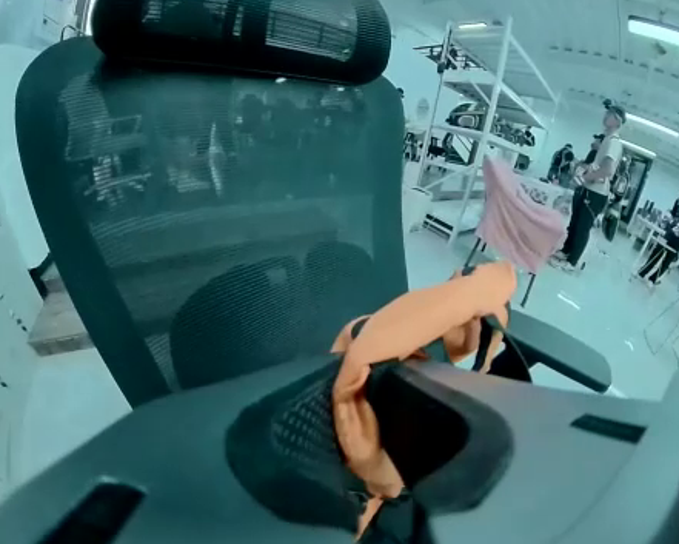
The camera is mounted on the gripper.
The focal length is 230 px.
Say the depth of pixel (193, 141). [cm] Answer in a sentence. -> Pixel (193, 141) is at a depth of 19.6 centimetres.
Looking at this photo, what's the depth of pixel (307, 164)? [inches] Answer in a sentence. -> Measured from the camera, pixel (307, 164) is 11.0 inches away.
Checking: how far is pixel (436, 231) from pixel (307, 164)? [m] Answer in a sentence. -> Measured in 3D, the distance from pixel (436, 231) to pixel (307, 164) is 2.102 metres.
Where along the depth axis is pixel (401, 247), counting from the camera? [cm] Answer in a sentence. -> Pixel (401, 247) sits 39.6 centimetres from the camera.
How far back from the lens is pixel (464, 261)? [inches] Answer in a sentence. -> Pixel (464, 261) has a depth from the camera of 70.5 inches.
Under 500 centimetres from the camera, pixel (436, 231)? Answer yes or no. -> yes
